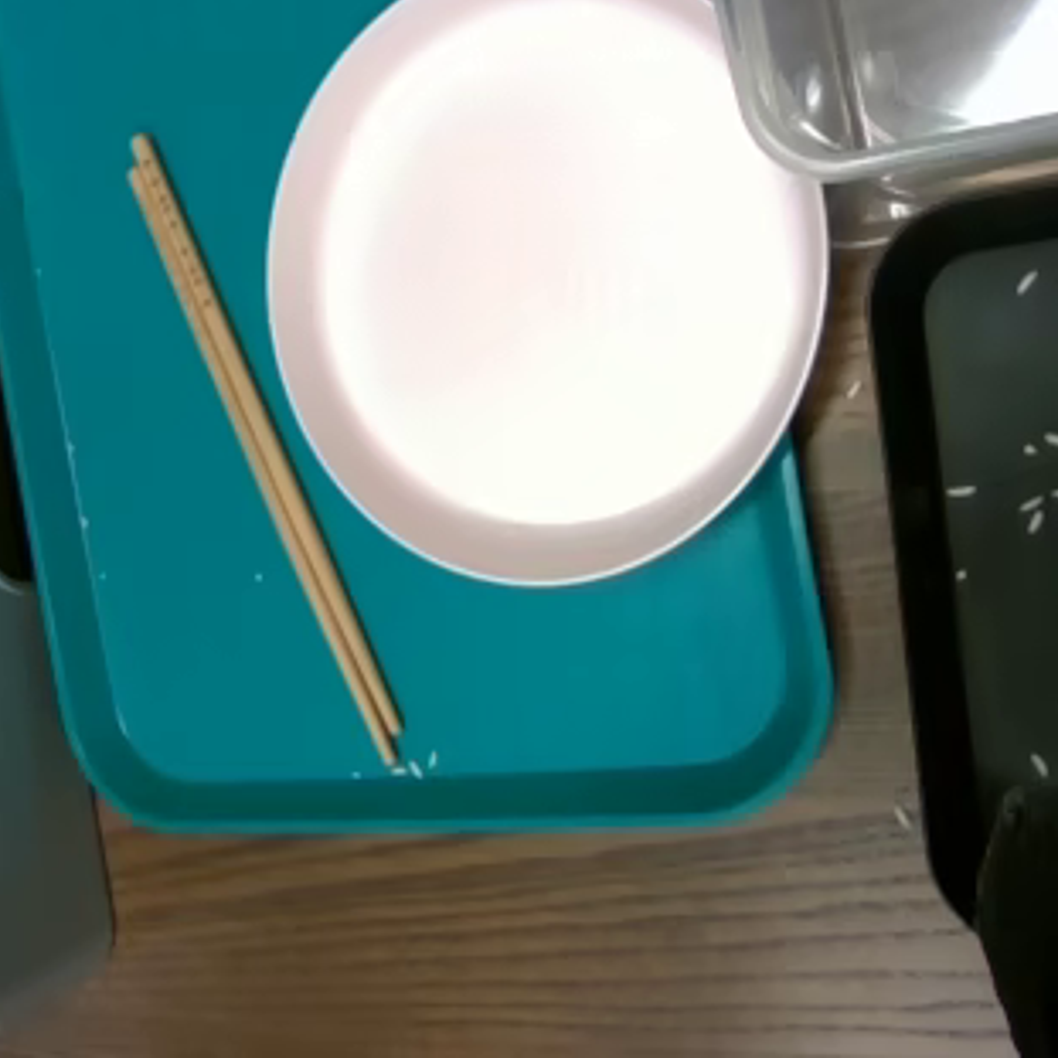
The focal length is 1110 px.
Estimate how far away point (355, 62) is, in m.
0.36
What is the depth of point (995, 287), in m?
0.29
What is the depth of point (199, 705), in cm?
43.1
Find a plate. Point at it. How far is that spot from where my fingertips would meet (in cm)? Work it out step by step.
Where the fingertips would meet: pixel (447, 846), depth: about 9.5 cm
Plate: pixel (552, 246), depth: about 34.7 cm
Forward = object depth - fingertip depth = 34.7 - 9.5 = 25.2 cm
Right of the fingertips: about 3.2 cm
Down from the fingertips: about -9.6 cm
Straight-line distance = sqrt(forward^2 + right^2 + down^2) = sqrt(25.2^2 + 3.2^2 + (-9.6)^2) = 27.2 cm
